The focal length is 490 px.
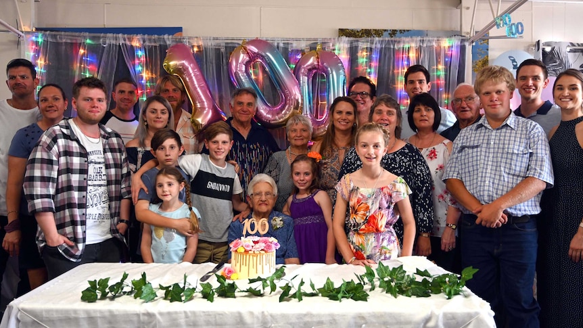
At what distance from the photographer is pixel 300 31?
16.7 feet

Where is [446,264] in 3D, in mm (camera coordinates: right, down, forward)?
(1035, 675, 3291)

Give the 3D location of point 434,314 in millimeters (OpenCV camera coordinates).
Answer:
(503, 528, 1729)

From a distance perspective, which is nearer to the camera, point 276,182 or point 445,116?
point 276,182

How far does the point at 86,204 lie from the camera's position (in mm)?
2865

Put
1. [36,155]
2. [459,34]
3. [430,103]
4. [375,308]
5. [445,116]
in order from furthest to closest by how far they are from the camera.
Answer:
1. [459,34]
2. [445,116]
3. [430,103]
4. [36,155]
5. [375,308]

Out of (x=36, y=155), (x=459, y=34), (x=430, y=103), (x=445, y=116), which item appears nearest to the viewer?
(x=36, y=155)

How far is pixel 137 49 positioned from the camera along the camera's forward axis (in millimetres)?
4652

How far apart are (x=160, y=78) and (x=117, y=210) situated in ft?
5.15

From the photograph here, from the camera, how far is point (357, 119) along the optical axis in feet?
11.2

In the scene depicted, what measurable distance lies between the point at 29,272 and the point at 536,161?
11.1 feet

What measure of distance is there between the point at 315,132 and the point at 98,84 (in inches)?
78.6

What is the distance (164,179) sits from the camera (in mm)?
2898

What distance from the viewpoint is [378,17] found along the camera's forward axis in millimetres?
5148

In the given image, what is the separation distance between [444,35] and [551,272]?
9.61ft

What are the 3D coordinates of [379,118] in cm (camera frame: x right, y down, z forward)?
(57, -30, 316)

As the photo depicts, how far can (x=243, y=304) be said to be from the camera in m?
1.79

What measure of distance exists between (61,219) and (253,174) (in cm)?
138

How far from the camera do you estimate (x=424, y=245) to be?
10.2ft

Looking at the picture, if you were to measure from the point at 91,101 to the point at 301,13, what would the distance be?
2.81 metres

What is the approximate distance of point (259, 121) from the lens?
4.32 metres

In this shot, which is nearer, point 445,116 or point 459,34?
point 445,116

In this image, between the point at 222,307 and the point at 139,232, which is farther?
the point at 139,232
